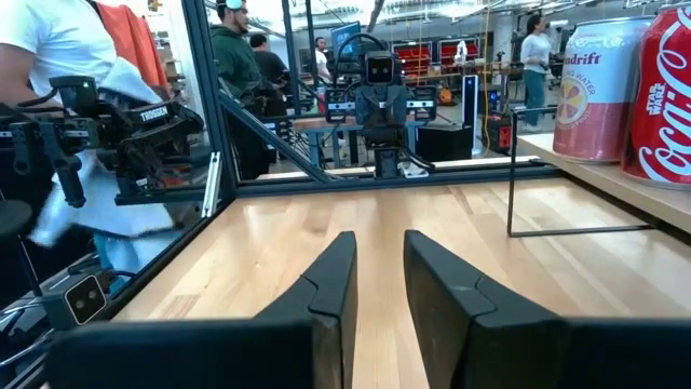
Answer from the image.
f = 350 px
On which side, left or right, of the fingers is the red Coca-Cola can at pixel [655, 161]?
right
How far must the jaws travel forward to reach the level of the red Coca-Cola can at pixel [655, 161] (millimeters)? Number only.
147
